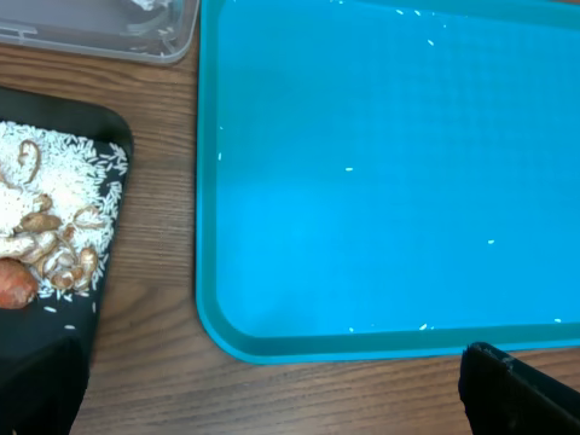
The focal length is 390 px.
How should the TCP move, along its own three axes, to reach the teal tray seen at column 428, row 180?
Right by 4.9 in, down by 1.6 in and forward by 9.1 in

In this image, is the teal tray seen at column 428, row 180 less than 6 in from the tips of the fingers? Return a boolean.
False

